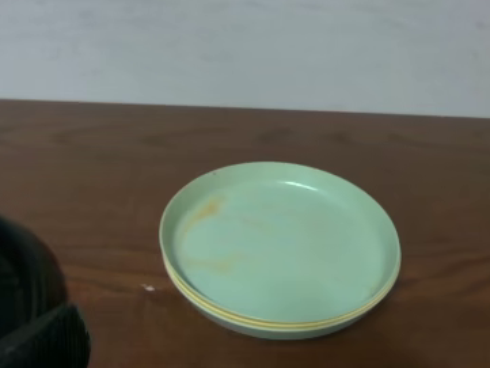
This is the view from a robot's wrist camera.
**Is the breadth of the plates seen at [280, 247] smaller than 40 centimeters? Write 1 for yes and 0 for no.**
1

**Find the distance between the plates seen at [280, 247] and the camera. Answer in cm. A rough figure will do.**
Depth: 35 centimeters.

